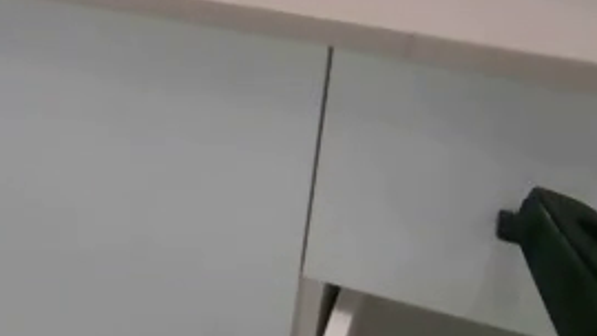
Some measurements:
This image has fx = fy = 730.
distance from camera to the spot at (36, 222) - 66.9 centimetres
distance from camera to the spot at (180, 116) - 56.6 centimetres
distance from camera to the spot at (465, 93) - 50.3 centimetres
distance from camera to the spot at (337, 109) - 53.0 centimetres
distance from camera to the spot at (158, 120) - 57.4 centimetres
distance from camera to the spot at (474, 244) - 56.2 centimetres
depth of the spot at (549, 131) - 50.4 centimetres
